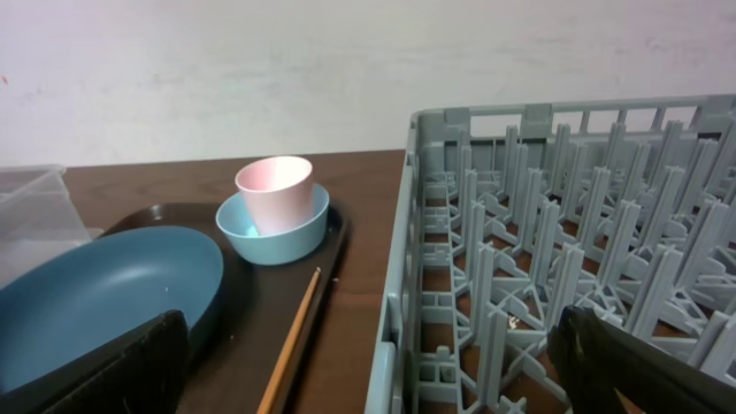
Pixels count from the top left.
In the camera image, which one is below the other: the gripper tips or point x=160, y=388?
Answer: Point x=160, y=388
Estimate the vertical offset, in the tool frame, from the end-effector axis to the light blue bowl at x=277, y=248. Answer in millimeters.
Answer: 118 mm down
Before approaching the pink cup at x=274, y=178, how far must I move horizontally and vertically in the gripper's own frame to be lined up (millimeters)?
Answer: 97 mm left, 66 mm down
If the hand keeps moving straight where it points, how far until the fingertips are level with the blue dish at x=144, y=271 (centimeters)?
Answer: 24.3 cm
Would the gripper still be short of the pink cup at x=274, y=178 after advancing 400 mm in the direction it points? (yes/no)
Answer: No
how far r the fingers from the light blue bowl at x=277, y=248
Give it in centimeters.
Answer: 28.1 cm
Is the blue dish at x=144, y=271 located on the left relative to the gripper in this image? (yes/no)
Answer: Yes
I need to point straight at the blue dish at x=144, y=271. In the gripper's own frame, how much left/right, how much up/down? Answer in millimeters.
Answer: 227 mm left, 148 mm down
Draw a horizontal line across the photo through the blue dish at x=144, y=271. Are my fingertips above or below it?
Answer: Below
